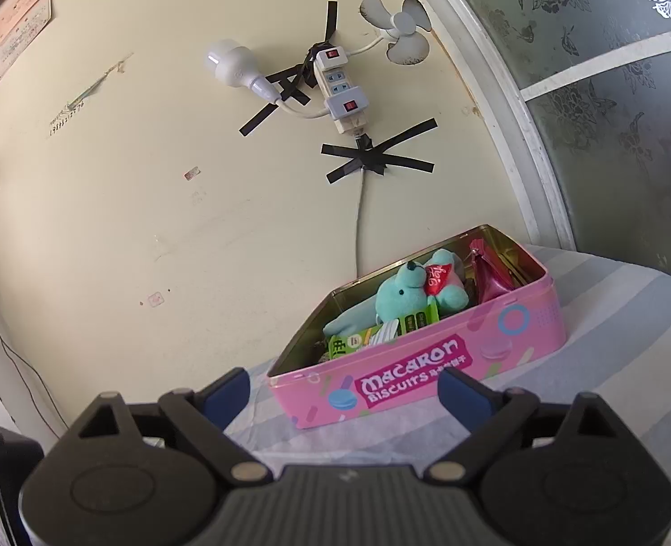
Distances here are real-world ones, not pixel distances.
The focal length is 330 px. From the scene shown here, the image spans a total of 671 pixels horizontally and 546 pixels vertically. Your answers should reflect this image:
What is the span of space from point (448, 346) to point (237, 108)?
0.53 meters

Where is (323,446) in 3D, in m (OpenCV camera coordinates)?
(-0.012, 0.163, 0.283)

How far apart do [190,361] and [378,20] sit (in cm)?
69.3

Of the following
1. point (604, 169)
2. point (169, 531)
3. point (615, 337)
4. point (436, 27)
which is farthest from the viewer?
point (436, 27)

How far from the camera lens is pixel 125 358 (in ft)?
2.02

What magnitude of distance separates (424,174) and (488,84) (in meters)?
0.23

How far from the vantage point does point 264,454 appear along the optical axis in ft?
1.02

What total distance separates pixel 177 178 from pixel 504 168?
0.63 metres

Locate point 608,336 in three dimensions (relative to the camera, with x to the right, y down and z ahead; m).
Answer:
(0.231, 0.050, 0.208)

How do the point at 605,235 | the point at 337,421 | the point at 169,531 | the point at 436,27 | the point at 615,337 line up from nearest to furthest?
the point at 169,531 < the point at 615,337 < the point at 337,421 < the point at 605,235 < the point at 436,27

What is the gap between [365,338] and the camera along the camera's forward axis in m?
0.34

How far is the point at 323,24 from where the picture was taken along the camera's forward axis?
1.694 feet

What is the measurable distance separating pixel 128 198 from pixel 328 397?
0.55 meters

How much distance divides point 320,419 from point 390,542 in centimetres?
29.8

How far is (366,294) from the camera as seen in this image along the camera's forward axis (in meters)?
0.58

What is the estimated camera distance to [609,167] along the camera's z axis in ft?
1.17

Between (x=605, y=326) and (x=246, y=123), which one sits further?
(x=246, y=123)

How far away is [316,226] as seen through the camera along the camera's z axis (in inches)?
23.10

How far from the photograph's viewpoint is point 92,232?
1.839 feet

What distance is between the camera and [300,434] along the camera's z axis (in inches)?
12.58

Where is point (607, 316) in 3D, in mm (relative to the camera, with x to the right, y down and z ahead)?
(249, 35, 228)

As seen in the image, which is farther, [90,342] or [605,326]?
[90,342]

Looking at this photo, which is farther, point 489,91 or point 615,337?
point 489,91
